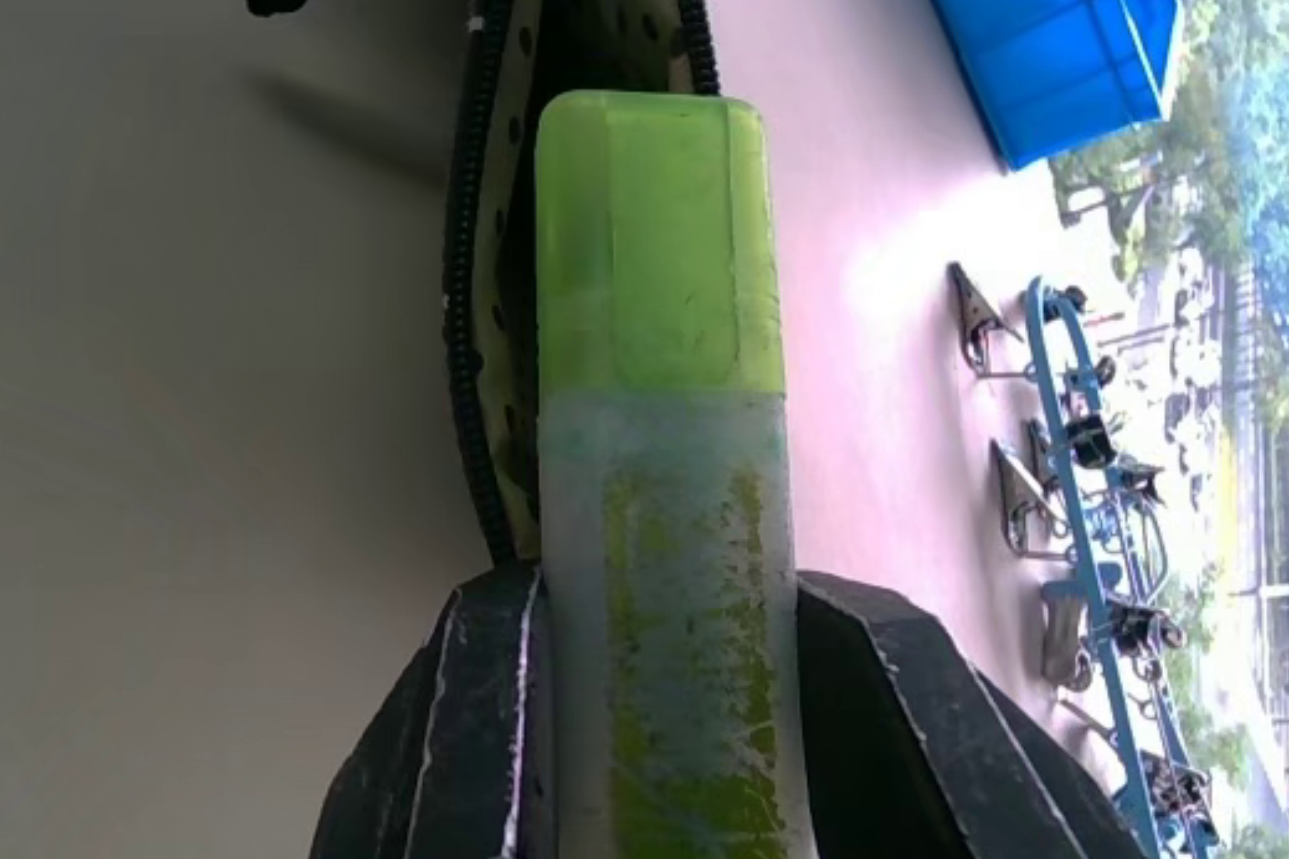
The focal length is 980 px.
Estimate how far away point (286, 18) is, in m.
0.162
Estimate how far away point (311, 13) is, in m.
0.166
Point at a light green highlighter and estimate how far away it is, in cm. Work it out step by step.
Position in the image: (661, 291)
Edge pixels: (547, 594), (793, 583)
Apparent size = √((793 - 547)² + (594 - 583)²) = 246 px
True size ≈ 2.2 cm
Distance = focal length × true size / apparent size = 980 × 2.2 / 246 = 8.8 cm
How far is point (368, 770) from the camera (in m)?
0.066
